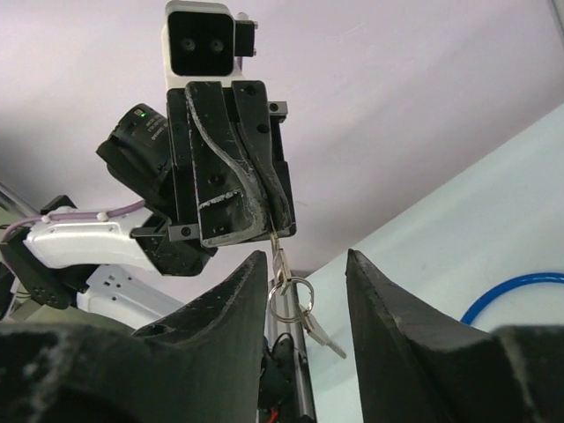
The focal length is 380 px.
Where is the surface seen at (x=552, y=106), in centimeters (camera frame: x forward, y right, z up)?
(72.9, 55.0, 21.5)

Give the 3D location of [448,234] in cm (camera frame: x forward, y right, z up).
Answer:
(61.1, 27.8, -3.9)

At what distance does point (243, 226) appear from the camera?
18.7 cm

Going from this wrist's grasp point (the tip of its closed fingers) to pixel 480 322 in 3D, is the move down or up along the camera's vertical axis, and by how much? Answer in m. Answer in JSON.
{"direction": "down", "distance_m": 0.123}

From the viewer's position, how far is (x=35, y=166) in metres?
0.745

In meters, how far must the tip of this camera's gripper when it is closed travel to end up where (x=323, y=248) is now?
0.711

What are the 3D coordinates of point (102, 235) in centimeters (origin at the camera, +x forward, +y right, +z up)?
(40.4, -18.4, -2.5)

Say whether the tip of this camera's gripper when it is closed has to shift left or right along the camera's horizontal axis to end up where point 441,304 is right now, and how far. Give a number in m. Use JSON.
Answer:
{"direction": "right", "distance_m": 0.216}

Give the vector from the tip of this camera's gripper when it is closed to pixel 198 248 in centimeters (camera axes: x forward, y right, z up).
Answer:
(18.9, -8.2, -1.5)

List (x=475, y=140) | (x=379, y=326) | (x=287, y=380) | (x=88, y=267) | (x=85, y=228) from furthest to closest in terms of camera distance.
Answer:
(x=475, y=140)
(x=287, y=380)
(x=88, y=267)
(x=85, y=228)
(x=379, y=326)

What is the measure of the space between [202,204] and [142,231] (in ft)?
0.574

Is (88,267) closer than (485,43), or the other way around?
(88,267)

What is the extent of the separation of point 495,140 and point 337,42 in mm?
388

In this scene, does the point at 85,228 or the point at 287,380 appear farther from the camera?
the point at 287,380

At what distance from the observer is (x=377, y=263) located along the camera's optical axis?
26.85 inches

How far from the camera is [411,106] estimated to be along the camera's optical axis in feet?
2.363

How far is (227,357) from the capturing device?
0.069m

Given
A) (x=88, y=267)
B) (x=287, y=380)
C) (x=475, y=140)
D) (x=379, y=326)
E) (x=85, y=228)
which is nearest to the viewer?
(x=379, y=326)

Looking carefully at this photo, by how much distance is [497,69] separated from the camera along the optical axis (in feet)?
2.280

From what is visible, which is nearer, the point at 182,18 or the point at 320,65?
the point at 182,18

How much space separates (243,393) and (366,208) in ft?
2.479

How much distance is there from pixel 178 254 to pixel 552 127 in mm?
666

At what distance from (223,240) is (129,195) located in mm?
628

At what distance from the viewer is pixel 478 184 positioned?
0.656 meters

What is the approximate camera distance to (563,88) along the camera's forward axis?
71.4 cm

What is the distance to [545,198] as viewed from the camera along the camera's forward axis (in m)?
0.533

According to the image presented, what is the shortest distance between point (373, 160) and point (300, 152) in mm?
152
